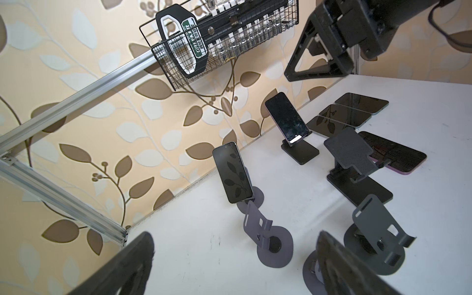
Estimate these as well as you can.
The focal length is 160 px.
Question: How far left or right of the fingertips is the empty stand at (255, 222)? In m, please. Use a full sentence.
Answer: The left/right displacement of the empty stand at (255, 222) relative to the tool tip is 0.042 meters to the right.

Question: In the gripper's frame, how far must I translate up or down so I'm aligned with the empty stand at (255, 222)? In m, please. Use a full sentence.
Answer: The up/down move of the end effector in its own frame that lines it up with the empty stand at (255, 222) is 0.188 meters down.

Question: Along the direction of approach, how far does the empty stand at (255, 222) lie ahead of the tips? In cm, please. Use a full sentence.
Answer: The remaining forward travel before the fingers are even with the empty stand at (255, 222) is 17.2 centimeters.

